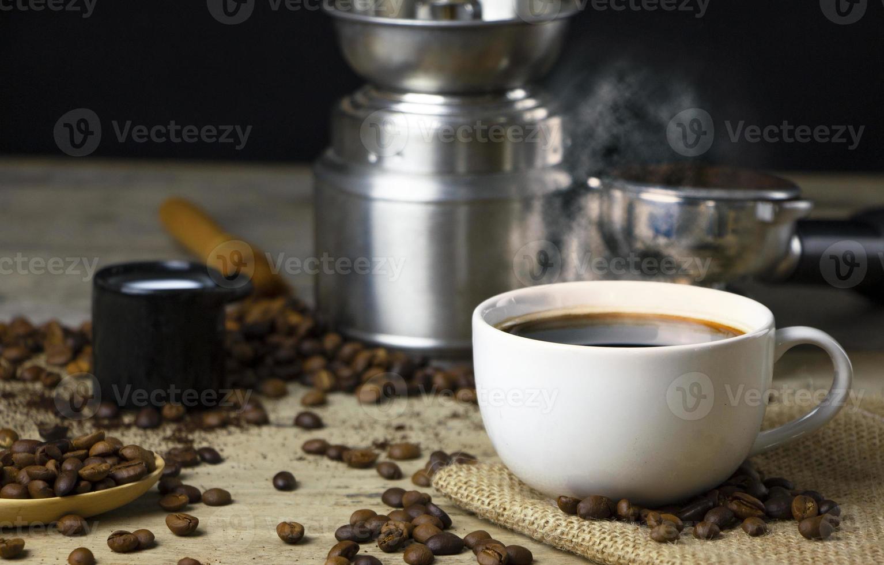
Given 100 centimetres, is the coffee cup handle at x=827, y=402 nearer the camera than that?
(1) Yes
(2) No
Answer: 1
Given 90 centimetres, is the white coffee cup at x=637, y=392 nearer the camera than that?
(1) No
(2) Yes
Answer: 2
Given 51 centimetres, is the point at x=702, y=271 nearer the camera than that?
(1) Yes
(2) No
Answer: 2
